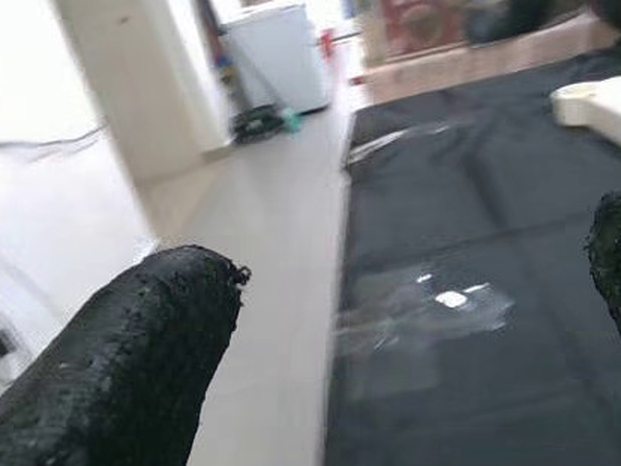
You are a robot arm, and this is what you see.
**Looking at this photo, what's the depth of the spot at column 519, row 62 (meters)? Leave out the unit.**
1.136

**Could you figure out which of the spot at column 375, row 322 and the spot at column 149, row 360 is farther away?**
spot at column 375, row 322

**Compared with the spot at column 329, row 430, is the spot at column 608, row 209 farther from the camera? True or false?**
false

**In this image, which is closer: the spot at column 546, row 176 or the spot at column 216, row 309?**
spot at column 216, row 309

